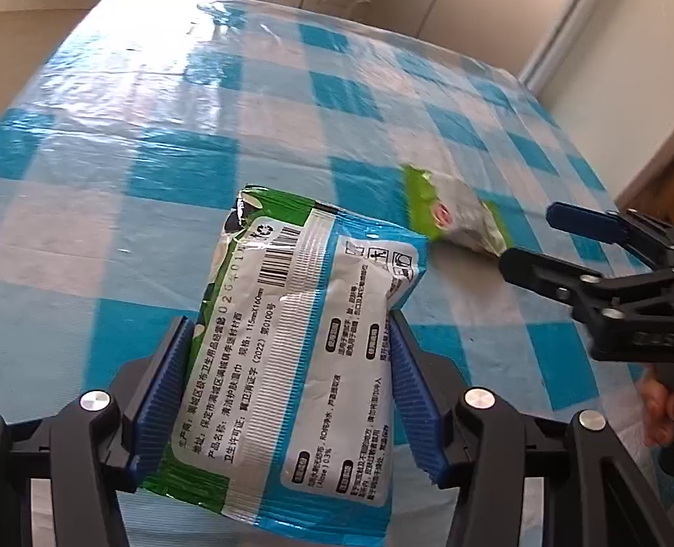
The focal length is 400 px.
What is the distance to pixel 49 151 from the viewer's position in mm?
164

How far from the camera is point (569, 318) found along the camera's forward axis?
9.63 inches

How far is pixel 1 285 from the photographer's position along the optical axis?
12.1 cm

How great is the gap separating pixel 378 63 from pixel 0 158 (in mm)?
341

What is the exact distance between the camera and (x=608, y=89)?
1.345ft

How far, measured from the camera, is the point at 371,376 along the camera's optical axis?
111 millimetres

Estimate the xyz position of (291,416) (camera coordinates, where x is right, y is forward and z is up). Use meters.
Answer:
(-0.011, 0.101, -0.038)

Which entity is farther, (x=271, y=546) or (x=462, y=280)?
(x=462, y=280)

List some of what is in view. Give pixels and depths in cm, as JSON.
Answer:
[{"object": "checked table", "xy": [137, 158], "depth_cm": 18.5}]

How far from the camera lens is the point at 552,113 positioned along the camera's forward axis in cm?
50.6

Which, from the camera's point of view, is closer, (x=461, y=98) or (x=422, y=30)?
(x=461, y=98)

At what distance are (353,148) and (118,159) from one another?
149mm

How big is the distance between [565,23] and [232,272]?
59.3 centimetres

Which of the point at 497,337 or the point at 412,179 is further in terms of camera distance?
the point at 412,179

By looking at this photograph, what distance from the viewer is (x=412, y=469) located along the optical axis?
15.0cm

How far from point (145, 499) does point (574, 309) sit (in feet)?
0.590

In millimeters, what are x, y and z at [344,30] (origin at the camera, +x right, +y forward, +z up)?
(15, 387, 266)

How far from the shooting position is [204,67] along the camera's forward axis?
0.253 m
